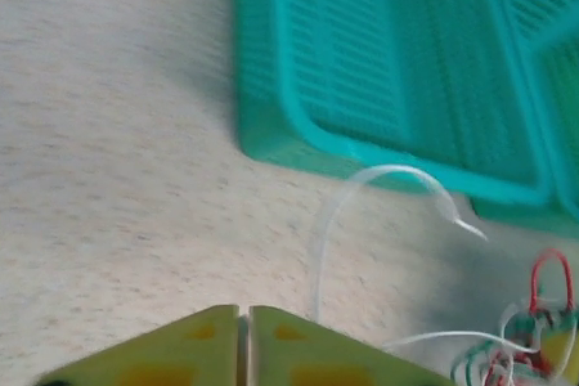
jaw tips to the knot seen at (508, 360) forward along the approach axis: 0.168 m
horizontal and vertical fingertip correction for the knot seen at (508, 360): right by 0.178 m / down by 0.207 m
